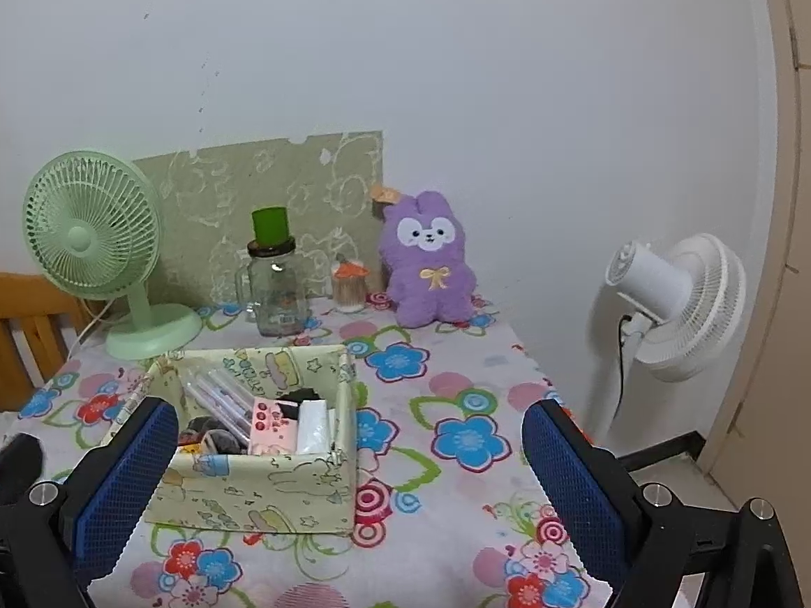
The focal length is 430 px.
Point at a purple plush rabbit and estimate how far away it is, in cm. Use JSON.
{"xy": [431, 286], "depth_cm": 61.8}
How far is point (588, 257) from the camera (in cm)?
77.2
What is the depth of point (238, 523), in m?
0.301
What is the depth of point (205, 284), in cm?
75.7
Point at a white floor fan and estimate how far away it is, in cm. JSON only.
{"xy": [687, 296], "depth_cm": 58.2}
